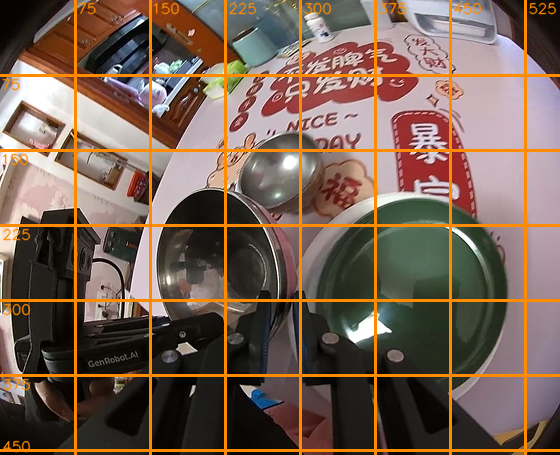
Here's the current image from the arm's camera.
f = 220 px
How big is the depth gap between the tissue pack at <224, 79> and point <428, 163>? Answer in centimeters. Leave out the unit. 30.4
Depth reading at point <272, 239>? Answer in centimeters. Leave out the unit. 12.5
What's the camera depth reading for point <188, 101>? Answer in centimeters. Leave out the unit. 126.5
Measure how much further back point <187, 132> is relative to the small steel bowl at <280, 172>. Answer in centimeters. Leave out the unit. 34.2
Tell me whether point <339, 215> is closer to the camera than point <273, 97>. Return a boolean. true
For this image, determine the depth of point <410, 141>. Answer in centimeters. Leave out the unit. 21.5
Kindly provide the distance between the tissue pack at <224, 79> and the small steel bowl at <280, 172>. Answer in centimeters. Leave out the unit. 50.1
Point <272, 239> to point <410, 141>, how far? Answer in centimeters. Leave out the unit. 23.1
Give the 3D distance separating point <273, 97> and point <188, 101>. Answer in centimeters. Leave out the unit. 133.1
